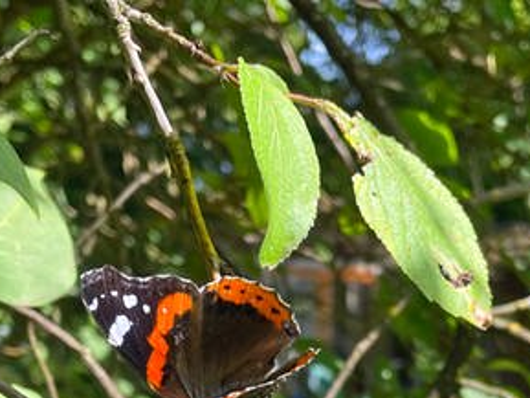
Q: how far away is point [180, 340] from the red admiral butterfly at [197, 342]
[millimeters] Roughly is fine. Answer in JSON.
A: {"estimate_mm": 5}
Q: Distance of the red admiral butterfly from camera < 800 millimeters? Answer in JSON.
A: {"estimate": true}
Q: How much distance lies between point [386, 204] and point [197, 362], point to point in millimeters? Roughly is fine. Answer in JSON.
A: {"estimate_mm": 66}
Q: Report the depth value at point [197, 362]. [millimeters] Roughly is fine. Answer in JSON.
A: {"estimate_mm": 381}
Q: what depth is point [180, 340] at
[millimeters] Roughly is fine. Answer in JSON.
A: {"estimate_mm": 379}
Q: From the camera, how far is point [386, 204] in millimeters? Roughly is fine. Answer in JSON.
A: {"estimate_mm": 343}
